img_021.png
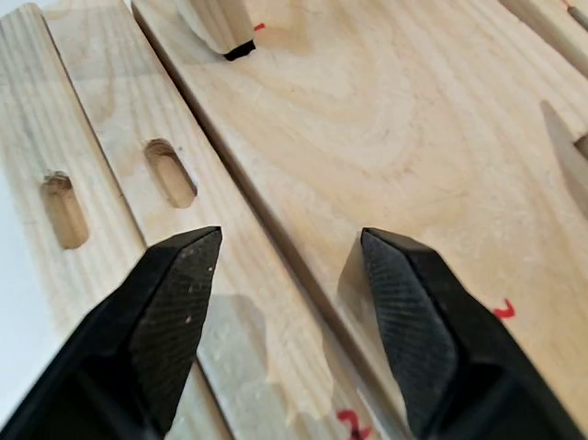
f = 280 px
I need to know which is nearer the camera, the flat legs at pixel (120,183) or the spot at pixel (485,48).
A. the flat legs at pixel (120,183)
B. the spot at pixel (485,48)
A

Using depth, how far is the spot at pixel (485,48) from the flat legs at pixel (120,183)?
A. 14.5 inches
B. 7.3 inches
B

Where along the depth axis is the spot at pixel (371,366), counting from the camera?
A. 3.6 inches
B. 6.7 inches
A

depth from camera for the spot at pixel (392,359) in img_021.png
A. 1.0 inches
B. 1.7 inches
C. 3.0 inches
C

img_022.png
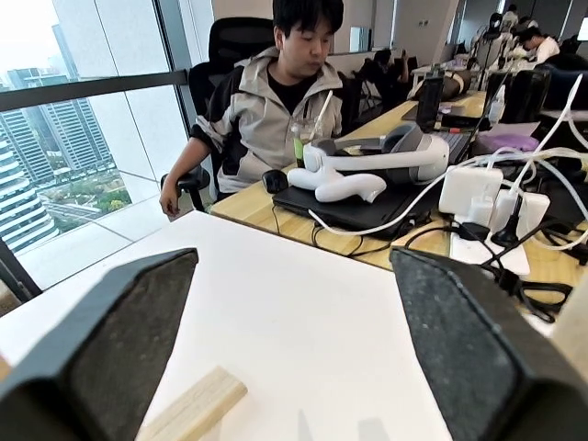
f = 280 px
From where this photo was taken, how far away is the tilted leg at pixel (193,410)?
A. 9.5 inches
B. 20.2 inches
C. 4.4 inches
A

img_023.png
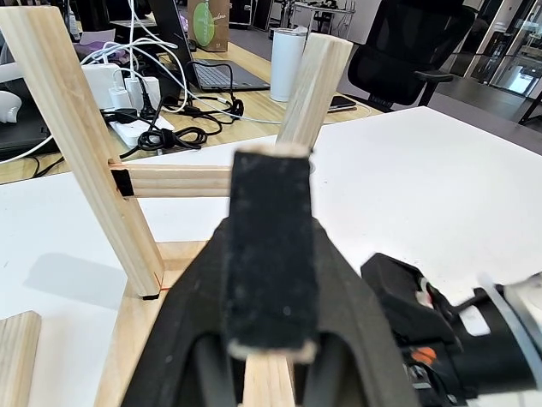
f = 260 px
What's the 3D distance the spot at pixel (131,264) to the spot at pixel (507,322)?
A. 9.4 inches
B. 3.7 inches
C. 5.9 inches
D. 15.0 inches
A

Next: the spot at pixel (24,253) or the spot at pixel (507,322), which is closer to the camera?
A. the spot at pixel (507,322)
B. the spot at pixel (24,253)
A

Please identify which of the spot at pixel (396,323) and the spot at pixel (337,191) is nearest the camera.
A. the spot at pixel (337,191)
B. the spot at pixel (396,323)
B

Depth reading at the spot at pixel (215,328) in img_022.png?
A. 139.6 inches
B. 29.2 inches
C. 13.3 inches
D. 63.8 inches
C

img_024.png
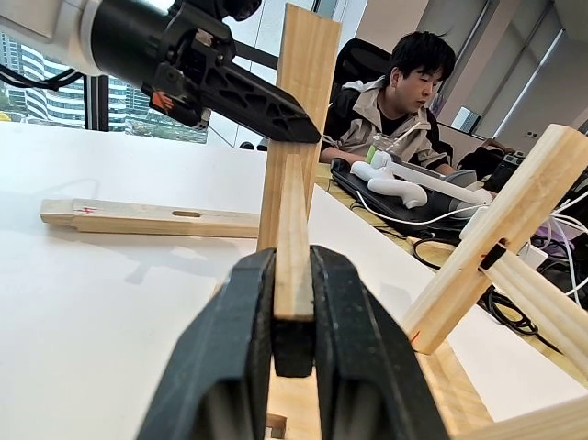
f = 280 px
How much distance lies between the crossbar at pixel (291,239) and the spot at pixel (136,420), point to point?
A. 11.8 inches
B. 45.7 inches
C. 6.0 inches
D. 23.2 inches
C

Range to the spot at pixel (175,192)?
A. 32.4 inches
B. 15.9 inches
B

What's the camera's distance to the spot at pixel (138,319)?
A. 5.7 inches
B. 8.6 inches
B

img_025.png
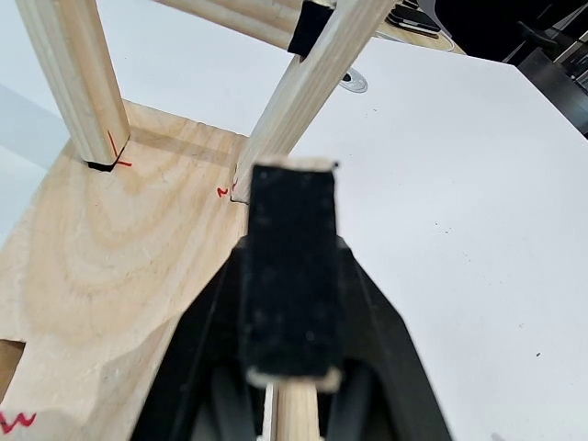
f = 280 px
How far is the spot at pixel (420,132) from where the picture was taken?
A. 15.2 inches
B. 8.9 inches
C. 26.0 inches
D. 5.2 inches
A

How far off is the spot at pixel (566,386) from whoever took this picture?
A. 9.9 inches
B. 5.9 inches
A

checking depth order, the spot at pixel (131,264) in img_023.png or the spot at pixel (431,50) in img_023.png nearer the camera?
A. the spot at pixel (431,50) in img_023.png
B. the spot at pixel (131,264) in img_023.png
B

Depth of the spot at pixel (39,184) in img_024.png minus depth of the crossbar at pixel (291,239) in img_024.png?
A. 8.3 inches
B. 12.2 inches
A

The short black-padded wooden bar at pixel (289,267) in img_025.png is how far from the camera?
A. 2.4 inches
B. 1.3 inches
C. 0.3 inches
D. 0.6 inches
A

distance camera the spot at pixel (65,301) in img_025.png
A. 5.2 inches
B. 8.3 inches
A

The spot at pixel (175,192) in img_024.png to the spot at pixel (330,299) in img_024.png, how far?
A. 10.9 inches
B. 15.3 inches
B

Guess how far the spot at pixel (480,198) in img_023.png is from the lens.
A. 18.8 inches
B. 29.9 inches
A

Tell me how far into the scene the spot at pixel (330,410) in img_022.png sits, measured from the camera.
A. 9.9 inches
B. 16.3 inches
A

